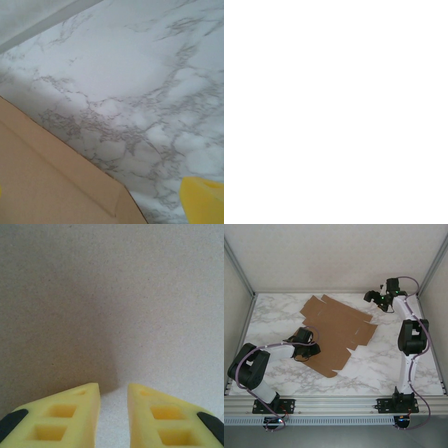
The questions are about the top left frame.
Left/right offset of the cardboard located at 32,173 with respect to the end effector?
left by 3.3 in

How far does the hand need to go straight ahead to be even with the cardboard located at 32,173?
approx. 5.5 in

